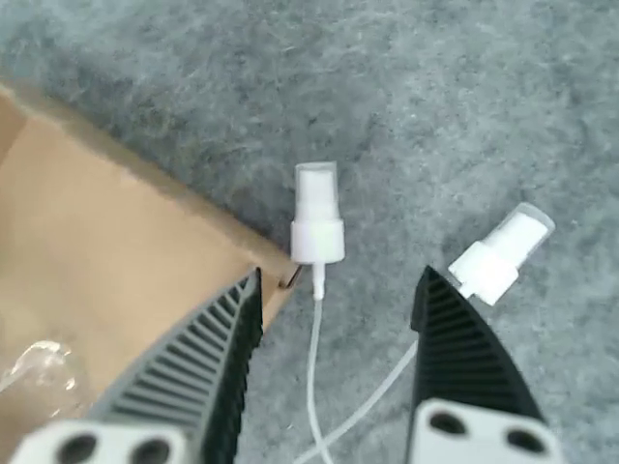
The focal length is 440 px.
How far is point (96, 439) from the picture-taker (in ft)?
0.233

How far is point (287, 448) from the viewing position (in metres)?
0.213

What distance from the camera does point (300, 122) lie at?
7.71 inches

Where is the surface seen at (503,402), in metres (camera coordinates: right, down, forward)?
(0.036, 0.031, 0.081)

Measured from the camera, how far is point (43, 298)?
218 millimetres

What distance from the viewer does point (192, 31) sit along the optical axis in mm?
191

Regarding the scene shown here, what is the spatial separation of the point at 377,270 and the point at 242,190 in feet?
0.239

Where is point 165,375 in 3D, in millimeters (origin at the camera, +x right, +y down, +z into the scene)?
(-29, 29, 90)

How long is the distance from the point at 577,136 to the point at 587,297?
6.8 centimetres

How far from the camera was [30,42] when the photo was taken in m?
0.201

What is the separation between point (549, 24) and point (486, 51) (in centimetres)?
2.6

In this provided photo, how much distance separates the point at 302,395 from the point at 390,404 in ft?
0.137

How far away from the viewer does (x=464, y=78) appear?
0.186 metres

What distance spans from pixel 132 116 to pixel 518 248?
181 mm

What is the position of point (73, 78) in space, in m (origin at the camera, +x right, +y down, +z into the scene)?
(-0.109, -0.073, 0.201)

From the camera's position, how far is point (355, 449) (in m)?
0.209

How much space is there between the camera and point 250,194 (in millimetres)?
203

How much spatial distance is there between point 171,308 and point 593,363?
19.4 centimetres
